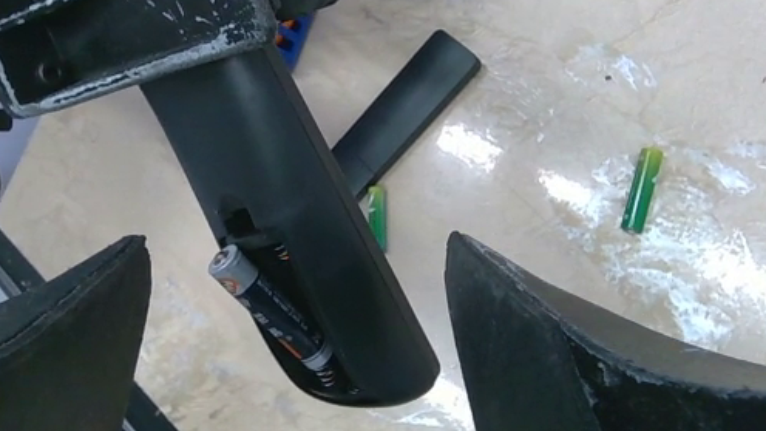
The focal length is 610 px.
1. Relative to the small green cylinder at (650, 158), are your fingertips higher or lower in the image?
lower
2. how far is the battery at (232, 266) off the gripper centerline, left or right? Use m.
left by 0.016 metres
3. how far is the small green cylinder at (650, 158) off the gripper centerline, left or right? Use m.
right by 0.177 metres
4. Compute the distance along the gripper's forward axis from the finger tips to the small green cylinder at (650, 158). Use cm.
around 11.8 centimetres
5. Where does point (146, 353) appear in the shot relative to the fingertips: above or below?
below
